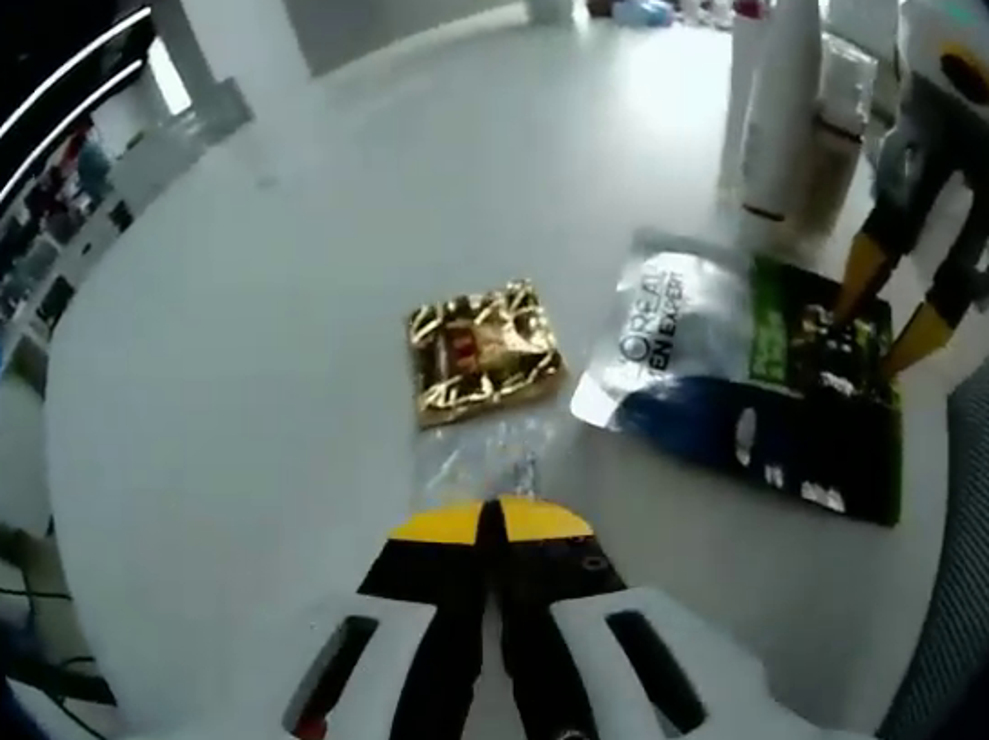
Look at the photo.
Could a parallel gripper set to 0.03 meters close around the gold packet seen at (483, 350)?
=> nope
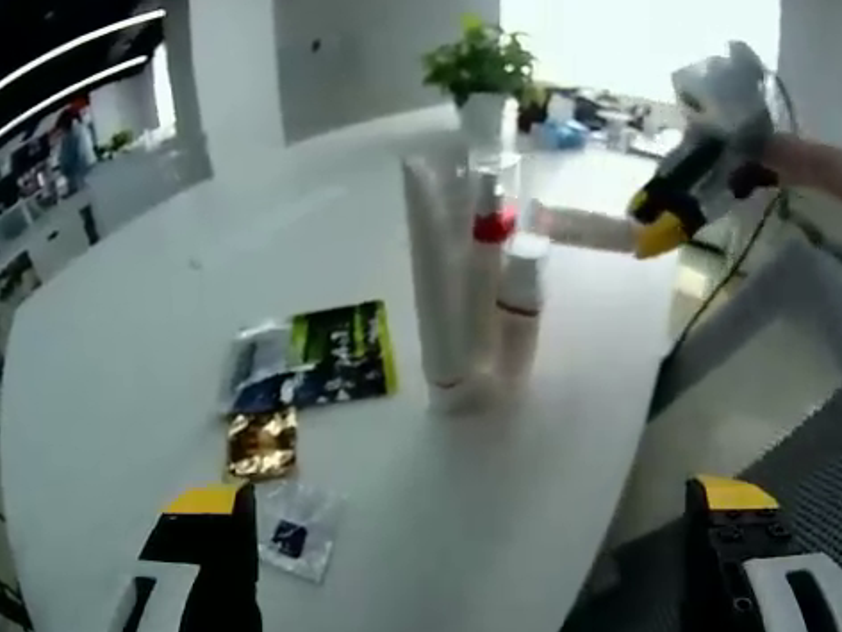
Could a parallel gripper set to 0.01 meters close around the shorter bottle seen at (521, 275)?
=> nope
